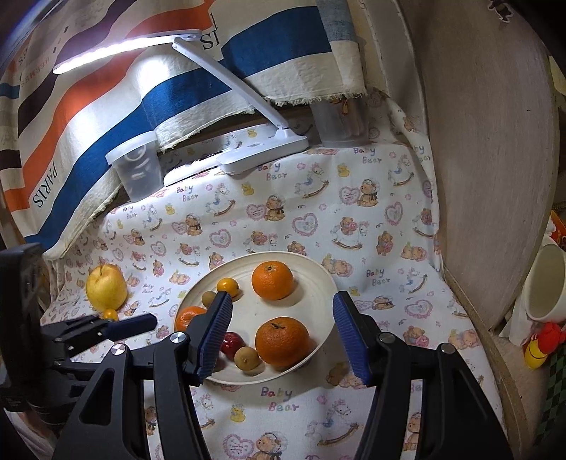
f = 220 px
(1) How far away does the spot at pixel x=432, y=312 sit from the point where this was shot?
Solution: roughly 7.7 in
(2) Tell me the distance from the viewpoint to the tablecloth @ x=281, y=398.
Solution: roughly 6.1 in
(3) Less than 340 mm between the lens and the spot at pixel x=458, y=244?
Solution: yes
